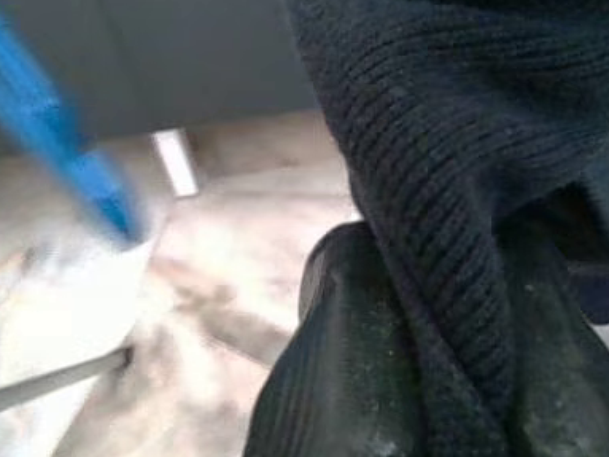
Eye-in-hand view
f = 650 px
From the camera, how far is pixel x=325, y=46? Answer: Around 6.8 centimetres
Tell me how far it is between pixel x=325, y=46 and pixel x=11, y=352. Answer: Around 98.5 centimetres
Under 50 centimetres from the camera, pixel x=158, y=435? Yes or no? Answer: No
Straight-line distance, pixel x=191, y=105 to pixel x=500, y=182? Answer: Around 83.8 centimetres
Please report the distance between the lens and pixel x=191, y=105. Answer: Around 87.0 centimetres
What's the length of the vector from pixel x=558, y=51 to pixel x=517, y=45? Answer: Around 0.5 centimetres
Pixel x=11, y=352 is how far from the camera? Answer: Around 94.7 centimetres
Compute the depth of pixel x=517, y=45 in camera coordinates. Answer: Around 6.4 centimetres
